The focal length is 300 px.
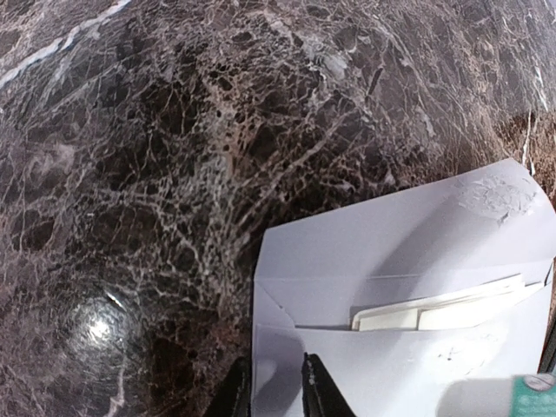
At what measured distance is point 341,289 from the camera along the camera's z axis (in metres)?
0.102

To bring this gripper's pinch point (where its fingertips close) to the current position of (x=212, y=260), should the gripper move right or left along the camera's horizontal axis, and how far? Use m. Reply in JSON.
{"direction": "left", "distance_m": 0.021}

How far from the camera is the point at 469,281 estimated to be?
4.53 inches

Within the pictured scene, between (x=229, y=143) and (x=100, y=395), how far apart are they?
0.339 ft

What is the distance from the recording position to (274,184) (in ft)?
0.334

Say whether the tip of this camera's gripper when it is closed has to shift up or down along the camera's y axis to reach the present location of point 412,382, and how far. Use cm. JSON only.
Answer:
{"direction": "down", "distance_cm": 2.3}

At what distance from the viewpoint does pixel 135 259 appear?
8.9cm

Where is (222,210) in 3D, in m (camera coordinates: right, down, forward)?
(-0.016, 0.000, 0.097)

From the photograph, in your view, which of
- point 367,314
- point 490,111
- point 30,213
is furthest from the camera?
point 490,111

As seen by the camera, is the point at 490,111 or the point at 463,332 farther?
the point at 490,111

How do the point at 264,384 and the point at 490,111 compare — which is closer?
the point at 264,384

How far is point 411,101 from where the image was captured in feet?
0.392

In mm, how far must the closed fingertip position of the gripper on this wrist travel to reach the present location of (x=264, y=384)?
10

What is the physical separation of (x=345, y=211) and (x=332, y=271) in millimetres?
22

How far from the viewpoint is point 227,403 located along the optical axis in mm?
64

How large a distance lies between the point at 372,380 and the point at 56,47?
0.605ft

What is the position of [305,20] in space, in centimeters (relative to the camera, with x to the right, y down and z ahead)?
(1.5, -8.1, 11.0)

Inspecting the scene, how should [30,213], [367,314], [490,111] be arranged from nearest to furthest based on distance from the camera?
[30,213]
[367,314]
[490,111]

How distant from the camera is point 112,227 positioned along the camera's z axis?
3.46 inches

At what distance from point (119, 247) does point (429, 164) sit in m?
0.128

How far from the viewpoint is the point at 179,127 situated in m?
0.095

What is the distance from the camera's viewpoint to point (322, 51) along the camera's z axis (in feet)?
0.361

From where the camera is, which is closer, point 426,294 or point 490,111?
point 426,294

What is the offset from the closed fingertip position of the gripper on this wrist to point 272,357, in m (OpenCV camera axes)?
(-0.002, -0.002, 0.004)

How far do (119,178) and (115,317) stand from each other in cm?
4.6

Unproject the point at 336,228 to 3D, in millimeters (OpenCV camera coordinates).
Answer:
(24, 7, 104)
